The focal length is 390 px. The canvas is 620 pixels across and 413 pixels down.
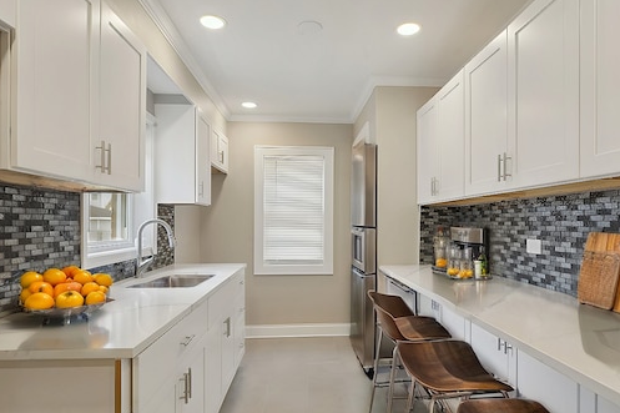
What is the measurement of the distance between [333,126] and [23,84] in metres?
3.65

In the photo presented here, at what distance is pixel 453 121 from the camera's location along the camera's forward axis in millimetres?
2603

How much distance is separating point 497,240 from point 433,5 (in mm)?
1546

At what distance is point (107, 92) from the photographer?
1.69 meters

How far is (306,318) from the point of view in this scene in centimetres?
442

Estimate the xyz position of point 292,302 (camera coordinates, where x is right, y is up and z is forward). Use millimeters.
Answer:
(-195, -1110, 4430)

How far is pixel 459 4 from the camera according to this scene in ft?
7.42

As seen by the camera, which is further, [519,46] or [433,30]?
[433,30]

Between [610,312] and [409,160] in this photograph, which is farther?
[409,160]

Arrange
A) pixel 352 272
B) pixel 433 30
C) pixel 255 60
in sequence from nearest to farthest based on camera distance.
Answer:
pixel 433 30 → pixel 255 60 → pixel 352 272

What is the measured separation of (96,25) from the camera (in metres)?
1.59

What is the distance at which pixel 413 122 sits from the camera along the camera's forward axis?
340 cm

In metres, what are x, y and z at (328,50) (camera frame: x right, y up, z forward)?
(0.14, 1.14, 2.88)

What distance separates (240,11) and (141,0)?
538 millimetres

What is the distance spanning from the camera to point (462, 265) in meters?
2.59

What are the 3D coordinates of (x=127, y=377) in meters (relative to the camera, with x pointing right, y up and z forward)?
(-0.56, -0.52, 1.19)

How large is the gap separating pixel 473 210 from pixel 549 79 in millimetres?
1598

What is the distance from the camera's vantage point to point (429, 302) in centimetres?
297

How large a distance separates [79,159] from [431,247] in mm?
2724

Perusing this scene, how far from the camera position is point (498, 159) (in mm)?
1990

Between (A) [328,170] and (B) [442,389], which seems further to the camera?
(A) [328,170]

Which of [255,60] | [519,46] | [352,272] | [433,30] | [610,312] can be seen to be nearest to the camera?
[610,312]

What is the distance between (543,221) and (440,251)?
3.22ft
